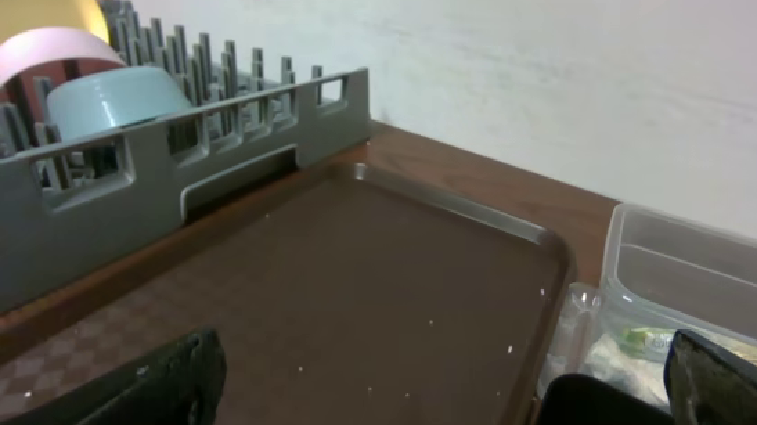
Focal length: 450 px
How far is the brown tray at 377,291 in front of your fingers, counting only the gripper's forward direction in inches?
About 9.0 inches.
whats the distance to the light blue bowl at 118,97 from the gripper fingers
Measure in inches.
About 15.9 inches.
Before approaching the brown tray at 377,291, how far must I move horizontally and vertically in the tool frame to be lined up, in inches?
2.0 inches to the left and 5.6 inches down.
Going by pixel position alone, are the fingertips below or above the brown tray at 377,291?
Below.
